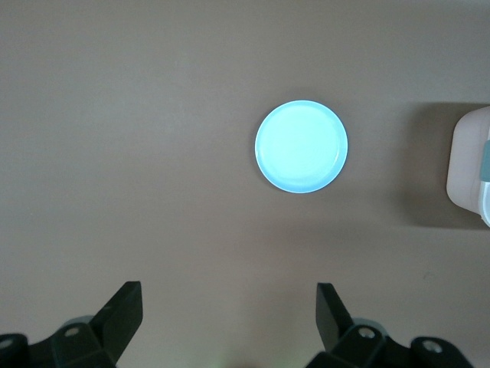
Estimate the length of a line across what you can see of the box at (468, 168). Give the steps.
Physical size ≈ 18.4 cm
Edges: (468, 113), (468, 210)
Size in the image = 210 − 113 = 97 px
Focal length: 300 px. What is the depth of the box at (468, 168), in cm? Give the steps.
Distance from the camera = focal length × physical size ÷ size in the image = 300 × 18.4 ÷ 97 = 56.9 cm
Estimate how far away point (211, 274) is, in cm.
66.5
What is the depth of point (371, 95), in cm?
59.8
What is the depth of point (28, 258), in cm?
67.7
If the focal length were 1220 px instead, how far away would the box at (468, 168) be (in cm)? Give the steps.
Distance from the camera = focal length × physical size ÷ size in the image = 1220 × 18.4 ÷ 97 = 231.4 cm
